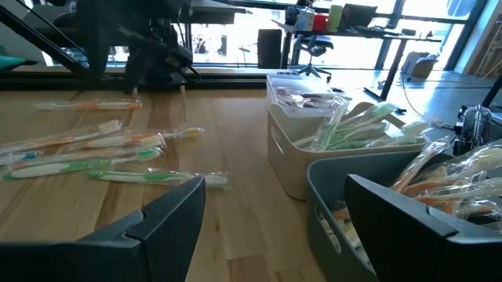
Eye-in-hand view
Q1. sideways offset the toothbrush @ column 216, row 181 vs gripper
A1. 6.3 centimetres left

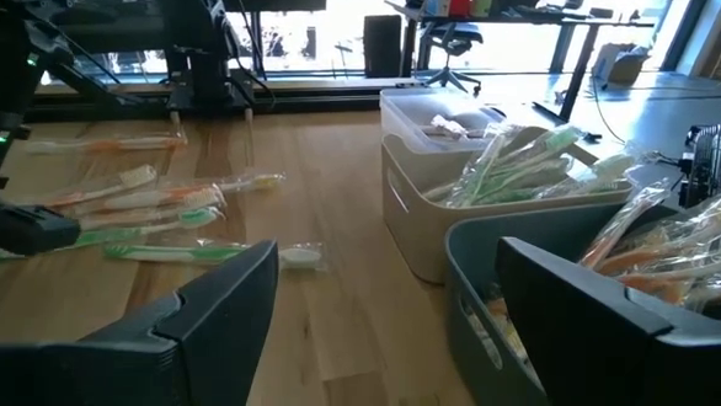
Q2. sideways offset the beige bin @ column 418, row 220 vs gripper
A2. 3.6 centimetres right

